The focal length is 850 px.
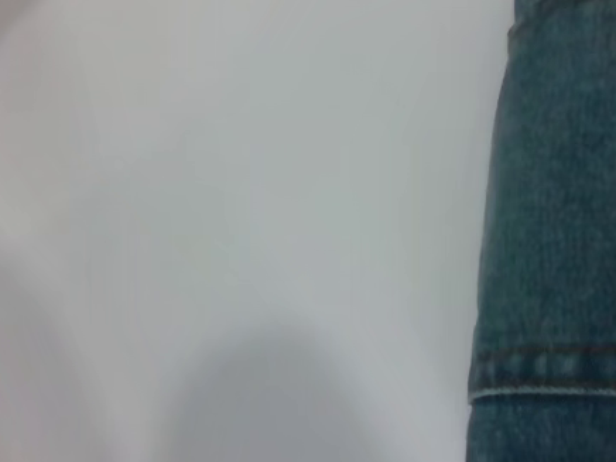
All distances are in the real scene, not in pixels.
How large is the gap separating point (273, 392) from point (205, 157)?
0.296 feet

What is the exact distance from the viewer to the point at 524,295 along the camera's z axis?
0.684 ft

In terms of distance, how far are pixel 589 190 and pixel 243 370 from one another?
125mm

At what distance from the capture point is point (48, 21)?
14.37 inches

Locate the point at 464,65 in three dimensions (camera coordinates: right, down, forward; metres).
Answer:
(0.051, -0.054, 0.277)

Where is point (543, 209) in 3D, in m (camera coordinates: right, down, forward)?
(0.059, -0.005, 0.214)

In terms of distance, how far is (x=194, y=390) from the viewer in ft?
0.922

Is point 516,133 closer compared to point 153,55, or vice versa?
point 516,133

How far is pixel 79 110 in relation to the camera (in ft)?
1.121

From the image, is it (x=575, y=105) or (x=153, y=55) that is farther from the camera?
(x=153, y=55)

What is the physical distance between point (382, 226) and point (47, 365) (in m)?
0.131

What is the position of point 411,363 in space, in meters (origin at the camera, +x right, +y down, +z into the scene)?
(0.031, 0.039, 0.253)

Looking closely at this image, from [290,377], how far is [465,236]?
0.070m

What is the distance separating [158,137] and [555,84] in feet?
0.504

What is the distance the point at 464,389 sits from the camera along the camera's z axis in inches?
9.59

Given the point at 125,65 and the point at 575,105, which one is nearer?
the point at 575,105

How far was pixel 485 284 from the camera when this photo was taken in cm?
22.6

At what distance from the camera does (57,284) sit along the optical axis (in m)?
0.319

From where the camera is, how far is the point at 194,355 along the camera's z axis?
0.285 m

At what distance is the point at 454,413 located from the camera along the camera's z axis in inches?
9.56

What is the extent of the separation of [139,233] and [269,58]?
0.079m
